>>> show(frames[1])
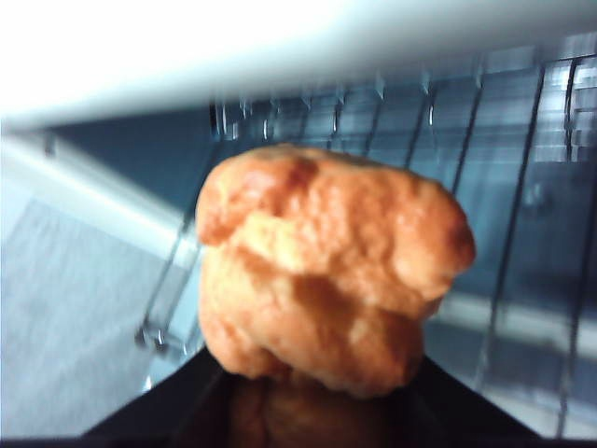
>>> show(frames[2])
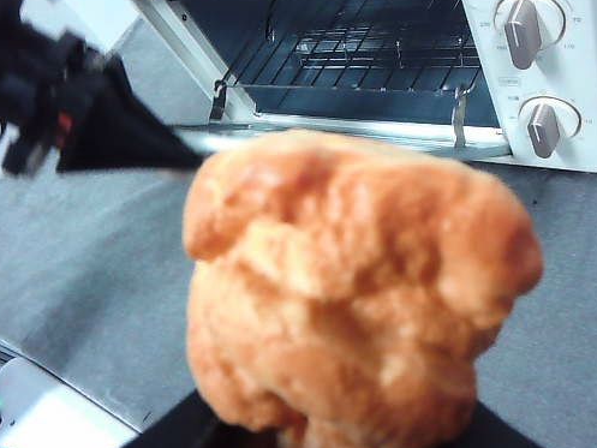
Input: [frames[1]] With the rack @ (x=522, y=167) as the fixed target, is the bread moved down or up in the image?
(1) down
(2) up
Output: 2
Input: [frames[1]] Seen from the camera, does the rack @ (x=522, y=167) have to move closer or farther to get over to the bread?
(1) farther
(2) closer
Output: 2
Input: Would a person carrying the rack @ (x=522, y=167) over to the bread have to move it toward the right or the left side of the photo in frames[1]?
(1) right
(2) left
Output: 2
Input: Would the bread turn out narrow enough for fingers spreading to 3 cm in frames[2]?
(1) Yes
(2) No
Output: 2
